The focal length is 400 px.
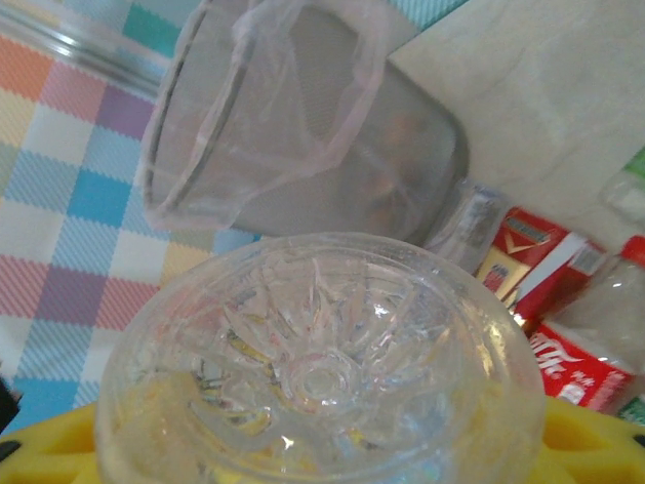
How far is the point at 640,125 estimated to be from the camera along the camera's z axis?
31.9cm

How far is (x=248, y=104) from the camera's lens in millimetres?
273

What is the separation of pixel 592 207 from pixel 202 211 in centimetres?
32.1

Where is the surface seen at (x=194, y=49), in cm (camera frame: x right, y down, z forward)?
(-15.0, -22.5, 46.7)

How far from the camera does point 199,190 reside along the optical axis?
1.015 feet

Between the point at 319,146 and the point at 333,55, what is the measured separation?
0.071m

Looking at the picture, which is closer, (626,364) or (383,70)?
(626,364)

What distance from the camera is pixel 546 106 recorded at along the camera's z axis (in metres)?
0.388

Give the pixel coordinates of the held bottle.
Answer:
[321, 375]

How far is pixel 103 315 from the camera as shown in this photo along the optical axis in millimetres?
676

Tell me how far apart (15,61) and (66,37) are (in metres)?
0.089

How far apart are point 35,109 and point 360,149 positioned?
615 millimetres

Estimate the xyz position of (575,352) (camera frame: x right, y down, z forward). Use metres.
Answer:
(0.162, 0.071, 0.258)

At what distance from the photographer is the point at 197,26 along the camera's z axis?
0.453 m

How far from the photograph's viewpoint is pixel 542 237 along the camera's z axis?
290mm

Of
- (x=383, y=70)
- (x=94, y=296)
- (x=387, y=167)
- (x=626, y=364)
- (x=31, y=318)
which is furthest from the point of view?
(x=94, y=296)

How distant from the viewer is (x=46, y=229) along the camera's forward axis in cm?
64.5

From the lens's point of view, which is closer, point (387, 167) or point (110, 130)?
point (387, 167)
